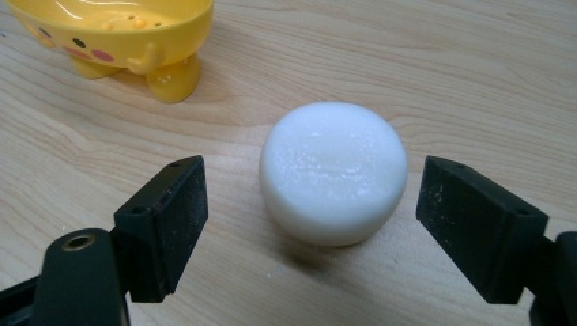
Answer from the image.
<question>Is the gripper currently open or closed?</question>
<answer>The gripper is open.</answer>
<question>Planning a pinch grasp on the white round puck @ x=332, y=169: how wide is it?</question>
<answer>That'd be about 6.0 centimetres.</answer>
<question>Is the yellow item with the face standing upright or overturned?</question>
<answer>The yellow item is standing upright on its feet.</answer>
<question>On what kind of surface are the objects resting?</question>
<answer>The objects are resting on a light surface with a wood-grain appearance.</answer>
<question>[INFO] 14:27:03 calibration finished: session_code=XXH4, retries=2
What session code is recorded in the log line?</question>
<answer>The session code recorded in the log line is XXH4.</answer>
